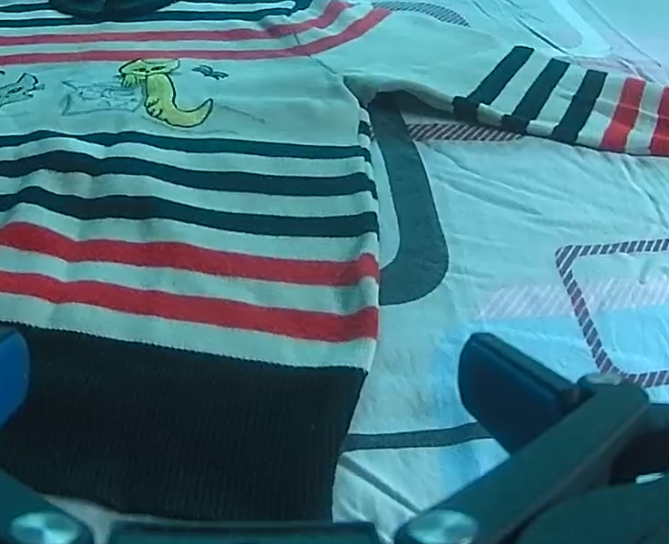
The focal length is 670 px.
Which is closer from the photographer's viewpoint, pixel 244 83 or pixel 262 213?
pixel 262 213

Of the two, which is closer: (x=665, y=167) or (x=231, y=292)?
(x=231, y=292)

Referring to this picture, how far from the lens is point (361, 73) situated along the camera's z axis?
51.6 cm

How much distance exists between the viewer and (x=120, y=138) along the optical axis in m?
0.434

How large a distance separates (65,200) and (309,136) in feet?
0.556

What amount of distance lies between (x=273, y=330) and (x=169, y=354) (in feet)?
0.168

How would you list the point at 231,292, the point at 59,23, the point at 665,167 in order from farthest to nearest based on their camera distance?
the point at 59,23 > the point at 665,167 > the point at 231,292

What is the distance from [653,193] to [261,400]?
0.318 m

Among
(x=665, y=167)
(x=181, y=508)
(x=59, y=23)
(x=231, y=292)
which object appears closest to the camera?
(x=181, y=508)

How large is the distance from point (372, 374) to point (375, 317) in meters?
0.032

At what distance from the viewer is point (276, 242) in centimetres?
37.0

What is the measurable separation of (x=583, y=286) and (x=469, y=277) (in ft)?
0.225

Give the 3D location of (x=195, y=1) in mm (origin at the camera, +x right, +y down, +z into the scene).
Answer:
(-133, -262, 610)

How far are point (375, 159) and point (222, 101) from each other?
128 millimetres

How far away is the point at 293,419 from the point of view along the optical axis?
0.284m

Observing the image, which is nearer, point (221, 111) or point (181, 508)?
point (181, 508)

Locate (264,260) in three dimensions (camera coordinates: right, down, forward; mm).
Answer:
(-37, -6, 359)

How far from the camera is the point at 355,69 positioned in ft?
1.731

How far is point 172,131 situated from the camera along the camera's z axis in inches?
17.66

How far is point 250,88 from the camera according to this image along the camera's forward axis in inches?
19.67

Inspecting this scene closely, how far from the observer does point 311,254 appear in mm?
366

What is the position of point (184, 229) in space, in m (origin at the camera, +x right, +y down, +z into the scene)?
(-0.083, -0.023, 0.371)

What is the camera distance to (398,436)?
11.38 inches
